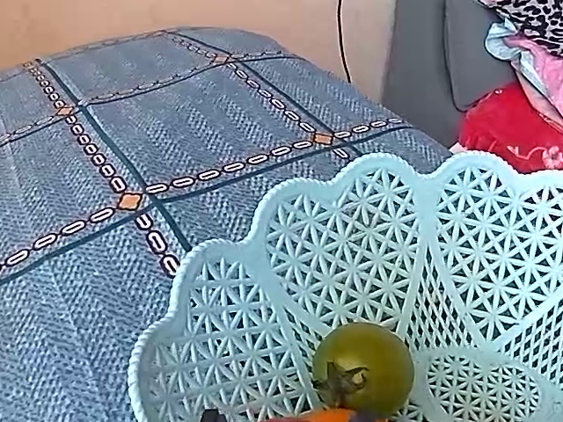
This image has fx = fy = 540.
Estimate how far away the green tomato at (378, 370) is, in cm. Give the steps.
Actual span ~ 3.4 cm
Opposite edges: (313, 357), (414, 378)
Span in pixels = sqrt((414 - 313)**2 + (378 - 357)**2) = 103 px
Depth = focal length * actual span / span in pixels = 540 * 3.4 / 103 = 17.8 cm
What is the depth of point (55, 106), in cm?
34.2
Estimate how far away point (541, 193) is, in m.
0.200
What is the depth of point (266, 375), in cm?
17.9
